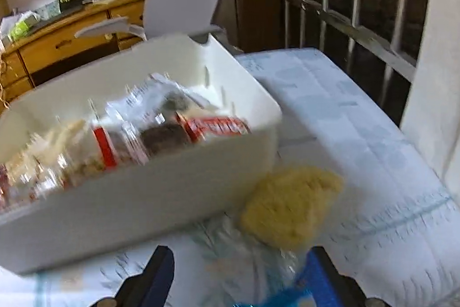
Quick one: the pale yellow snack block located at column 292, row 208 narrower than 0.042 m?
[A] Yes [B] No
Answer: [B]
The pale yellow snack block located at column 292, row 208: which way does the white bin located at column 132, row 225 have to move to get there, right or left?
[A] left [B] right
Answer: [B]
